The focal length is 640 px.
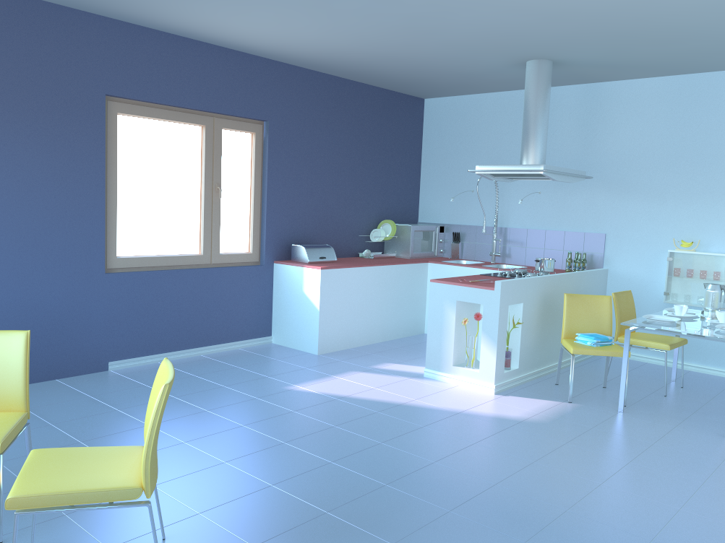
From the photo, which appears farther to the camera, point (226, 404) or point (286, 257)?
point (286, 257)

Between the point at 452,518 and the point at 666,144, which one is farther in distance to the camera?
the point at 666,144

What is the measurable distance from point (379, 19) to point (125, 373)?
3.04m

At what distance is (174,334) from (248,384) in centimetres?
94

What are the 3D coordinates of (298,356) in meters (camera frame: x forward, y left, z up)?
(5.38, 0.54, -0.71)

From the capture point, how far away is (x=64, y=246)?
172 inches

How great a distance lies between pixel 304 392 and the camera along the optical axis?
4.36 metres

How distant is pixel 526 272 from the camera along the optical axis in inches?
218

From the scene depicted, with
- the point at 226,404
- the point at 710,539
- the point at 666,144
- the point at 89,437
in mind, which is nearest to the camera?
the point at 710,539

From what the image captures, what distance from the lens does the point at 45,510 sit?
1935mm

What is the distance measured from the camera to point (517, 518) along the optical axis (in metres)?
2.71

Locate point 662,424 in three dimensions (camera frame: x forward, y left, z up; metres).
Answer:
(4.02, -1.88, -0.96)

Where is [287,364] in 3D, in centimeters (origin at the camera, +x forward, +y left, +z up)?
(510, 60, -74)

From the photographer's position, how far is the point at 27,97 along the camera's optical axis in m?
4.08

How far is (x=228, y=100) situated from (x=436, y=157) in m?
2.69

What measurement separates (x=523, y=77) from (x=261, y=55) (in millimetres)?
2354

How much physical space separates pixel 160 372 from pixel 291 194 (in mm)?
3722

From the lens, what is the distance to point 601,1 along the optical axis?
12.0 feet

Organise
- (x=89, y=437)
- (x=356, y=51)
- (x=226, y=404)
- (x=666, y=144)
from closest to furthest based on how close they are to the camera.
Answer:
(x=89, y=437) < (x=226, y=404) < (x=356, y=51) < (x=666, y=144)

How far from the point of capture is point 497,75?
5774 mm

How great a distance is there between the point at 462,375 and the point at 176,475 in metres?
2.35

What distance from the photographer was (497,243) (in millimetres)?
6653

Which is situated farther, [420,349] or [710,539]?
[420,349]
